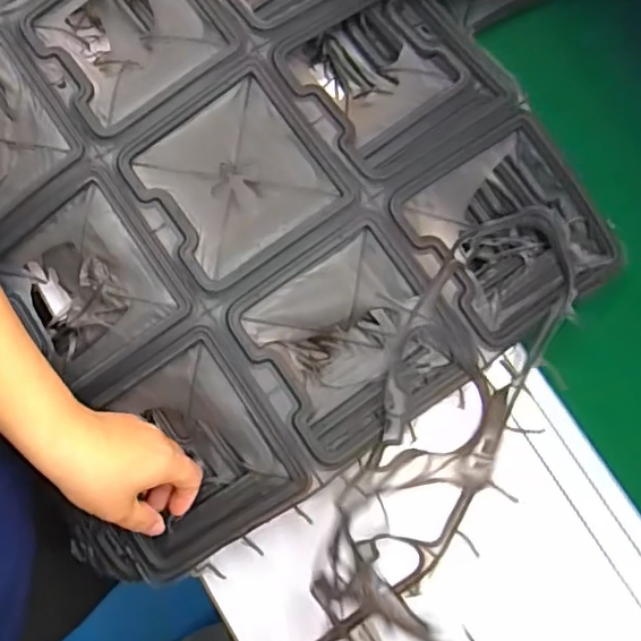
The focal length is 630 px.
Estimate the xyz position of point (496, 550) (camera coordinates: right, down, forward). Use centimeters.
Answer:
(13.7, 19.2, 57.5)

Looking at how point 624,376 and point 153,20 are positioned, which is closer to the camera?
point 153,20

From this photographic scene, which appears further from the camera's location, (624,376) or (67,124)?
(624,376)

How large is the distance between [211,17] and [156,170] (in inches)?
5.41

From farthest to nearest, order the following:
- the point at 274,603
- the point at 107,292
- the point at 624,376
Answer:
the point at 624,376
the point at 274,603
the point at 107,292

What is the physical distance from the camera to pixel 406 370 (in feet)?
1.672

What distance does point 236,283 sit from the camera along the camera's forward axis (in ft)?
1.632

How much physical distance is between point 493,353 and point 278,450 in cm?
18.7

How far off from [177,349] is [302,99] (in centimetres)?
23.3

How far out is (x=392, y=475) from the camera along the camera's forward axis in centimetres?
50.8

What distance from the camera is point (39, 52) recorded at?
504 millimetres

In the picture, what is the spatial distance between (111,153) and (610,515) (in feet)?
1.681

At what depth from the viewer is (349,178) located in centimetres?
51.9

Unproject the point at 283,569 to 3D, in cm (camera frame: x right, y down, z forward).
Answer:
(-3.9, 21.1, 54.8)

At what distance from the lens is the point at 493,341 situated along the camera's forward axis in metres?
0.533

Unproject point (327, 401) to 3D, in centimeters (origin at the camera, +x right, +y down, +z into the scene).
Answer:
(-0.2, 6.3, 51.1)

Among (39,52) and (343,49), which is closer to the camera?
(39,52)

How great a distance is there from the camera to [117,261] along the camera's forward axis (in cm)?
49.3

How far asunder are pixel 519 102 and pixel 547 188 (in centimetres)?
7.5

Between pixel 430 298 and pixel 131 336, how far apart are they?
0.235m

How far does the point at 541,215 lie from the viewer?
537 millimetres

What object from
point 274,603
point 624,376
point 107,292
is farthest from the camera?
point 624,376

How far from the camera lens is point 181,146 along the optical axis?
510mm
